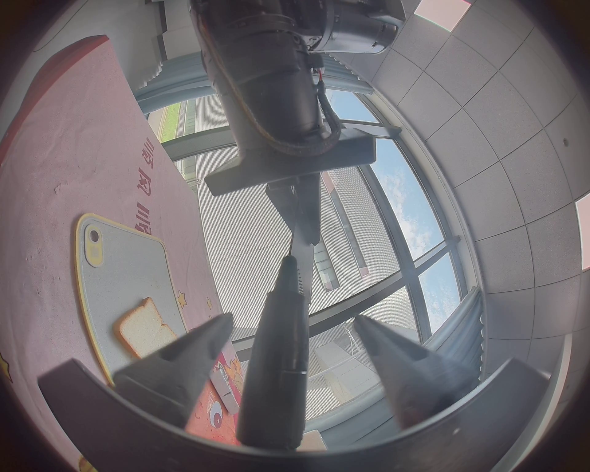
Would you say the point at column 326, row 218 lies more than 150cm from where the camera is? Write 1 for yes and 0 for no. 0
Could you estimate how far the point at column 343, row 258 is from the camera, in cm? 105.9
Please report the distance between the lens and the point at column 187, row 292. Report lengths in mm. 309
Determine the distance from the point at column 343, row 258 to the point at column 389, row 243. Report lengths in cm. 44.2
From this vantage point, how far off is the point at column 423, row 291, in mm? 1075
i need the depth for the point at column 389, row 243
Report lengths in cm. 115.5
